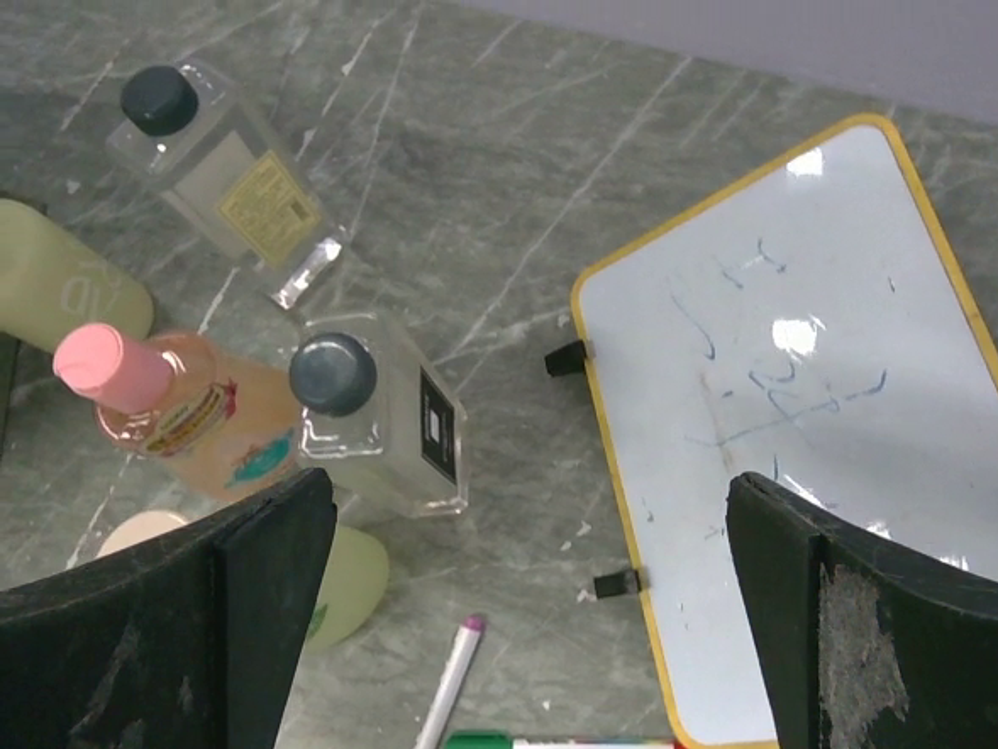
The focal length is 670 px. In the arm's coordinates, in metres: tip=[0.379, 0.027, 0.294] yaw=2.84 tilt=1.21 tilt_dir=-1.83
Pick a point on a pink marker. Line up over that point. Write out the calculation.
Pink marker: at (465, 644)
Where the gripper would land: (596, 572)
Offset right in the image: about -0.080 m
Offset up in the image: about -0.044 m
Image right, in the arm's axes = (cos(yaw), sin(yaw)) = (cos(2.84), sin(2.84)) = (-0.955, 0.297)
Image up, in the arm's axes = (-sin(yaw), cos(yaw)) = (-0.297, -0.955)
Move = offset right * image right + offset up * image up = -0.080 * (-0.955, 0.297) + (-0.044) * (-0.297, -0.955) = (0.089, 0.018) m
Goal = tip + move = (0.379, 0.027) + (0.089, 0.018) = (0.468, 0.045) m
Length of the move = sqrt(0.089^2 + 0.018^2) = 0.091 m
Lined up before moving (within 0.02 m)? 0.091 >= 0.02, so no
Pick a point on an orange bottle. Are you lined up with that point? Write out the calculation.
Orange bottle: at (205, 410)
Where the gripper would land: (596, 572)
Offset right in the image: about -0.172 m
Offset up in the image: about 0.061 m
Image right, in the arm's axes = (cos(yaw), sin(yaw)) = (cos(2.84), sin(2.84)) = (-0.955, 0.297)
Image up, in the arm's axes = (-sin(yaw), cos(yaw)) = (-0.297, -0.955)
Move = offset right * image right + offset up * image up = -0.172 * (-0.955, 0.297) + 0.061 * (-0.297, -0.955) = (0.146, -0.109) m
Goal = tip + move = (0.379, 0.027) + (0.146, -0.109) = (0.525, -0.082) m
Length of the move = sqrt(0.146^2 + (-0.109)^2) = 0.182 m
Lined up (within 0.02 m)? 0.182 >= 0.02, so no
